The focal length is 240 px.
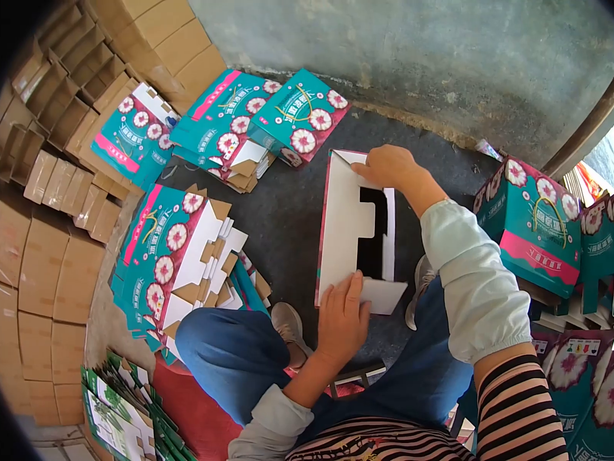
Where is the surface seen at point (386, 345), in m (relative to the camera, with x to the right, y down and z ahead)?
(0.241, 0.356, 0.639)

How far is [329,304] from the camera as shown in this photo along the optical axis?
356 millimetres

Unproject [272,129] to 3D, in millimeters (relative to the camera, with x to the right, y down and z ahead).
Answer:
(-123, -344, 747)

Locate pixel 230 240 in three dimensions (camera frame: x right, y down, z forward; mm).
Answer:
(-225, 27, 673)

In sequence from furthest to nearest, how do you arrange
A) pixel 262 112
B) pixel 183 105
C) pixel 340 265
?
pixel 183 105
pixel 262 112
pixel 340 265

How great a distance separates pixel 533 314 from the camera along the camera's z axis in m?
0.497

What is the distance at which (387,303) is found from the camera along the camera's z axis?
36.1cm

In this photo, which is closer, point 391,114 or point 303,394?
point 303,394

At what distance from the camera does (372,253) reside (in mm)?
413

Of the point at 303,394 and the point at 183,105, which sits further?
the point at 183,105

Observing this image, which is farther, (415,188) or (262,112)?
(262,112)

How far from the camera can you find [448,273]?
242mm

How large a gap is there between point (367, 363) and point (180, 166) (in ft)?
3.977

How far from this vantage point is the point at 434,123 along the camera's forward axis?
82.6 centimetres

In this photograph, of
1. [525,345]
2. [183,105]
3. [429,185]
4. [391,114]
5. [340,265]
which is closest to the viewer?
[525,345]

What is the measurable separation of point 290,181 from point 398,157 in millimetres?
626

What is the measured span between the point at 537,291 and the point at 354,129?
0.927 meters

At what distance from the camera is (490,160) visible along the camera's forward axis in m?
0.710

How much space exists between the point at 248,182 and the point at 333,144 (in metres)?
0.385

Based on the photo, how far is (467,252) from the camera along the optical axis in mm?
221

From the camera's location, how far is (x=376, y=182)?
0.348 m

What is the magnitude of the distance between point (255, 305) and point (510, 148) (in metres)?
1.180

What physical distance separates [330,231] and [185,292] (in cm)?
48.3
